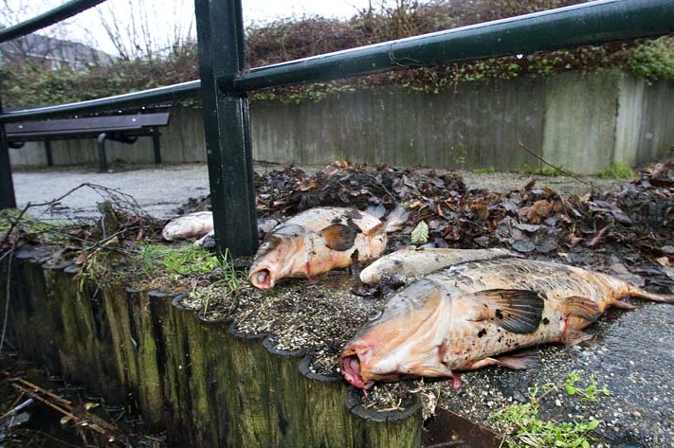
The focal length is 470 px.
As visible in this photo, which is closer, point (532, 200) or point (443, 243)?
point (443, 243)

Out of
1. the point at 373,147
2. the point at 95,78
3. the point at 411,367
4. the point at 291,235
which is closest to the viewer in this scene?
the point at 411,367

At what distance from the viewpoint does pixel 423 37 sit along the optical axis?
158 centimetres

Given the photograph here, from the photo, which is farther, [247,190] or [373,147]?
[373,147]

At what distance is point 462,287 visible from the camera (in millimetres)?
1620

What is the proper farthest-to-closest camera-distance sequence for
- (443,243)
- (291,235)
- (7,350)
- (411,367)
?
1. (7,350)
2. (443,243)
3. (291,235)
4. (411,367)

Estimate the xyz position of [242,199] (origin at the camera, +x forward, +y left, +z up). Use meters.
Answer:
(2.30, 0.46, 0.12)

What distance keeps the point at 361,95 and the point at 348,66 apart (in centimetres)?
731

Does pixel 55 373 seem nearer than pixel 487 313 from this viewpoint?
No

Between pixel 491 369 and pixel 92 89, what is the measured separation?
13638mm

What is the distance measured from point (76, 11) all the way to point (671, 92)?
1006 cm

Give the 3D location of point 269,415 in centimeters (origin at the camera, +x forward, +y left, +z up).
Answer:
(188, 27, -77)

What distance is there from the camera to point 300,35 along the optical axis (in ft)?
31.1

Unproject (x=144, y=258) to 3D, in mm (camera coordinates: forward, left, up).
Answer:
(2614, 1063, -189)

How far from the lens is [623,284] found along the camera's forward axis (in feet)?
6.97

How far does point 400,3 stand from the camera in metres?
8.28

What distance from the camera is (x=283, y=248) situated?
2.21 meters

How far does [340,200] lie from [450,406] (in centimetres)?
239

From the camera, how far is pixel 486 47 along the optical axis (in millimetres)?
1413

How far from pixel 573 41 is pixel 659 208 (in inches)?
95.3

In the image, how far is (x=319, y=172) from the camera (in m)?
4.51

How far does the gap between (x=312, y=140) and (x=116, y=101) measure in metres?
6.97

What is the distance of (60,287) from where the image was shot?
2.85m
